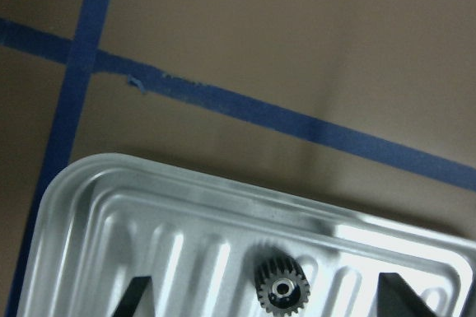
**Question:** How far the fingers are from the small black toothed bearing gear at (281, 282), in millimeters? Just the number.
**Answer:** 9

